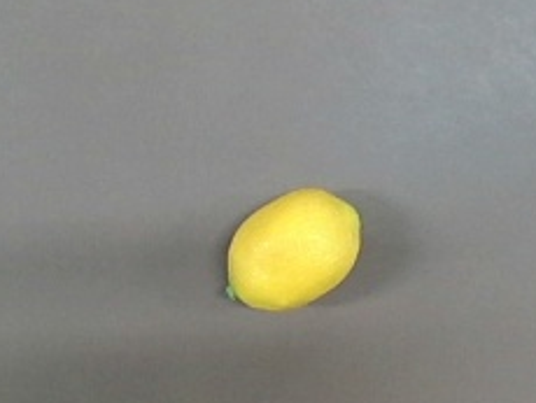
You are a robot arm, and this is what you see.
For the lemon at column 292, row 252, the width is 7.5cm.
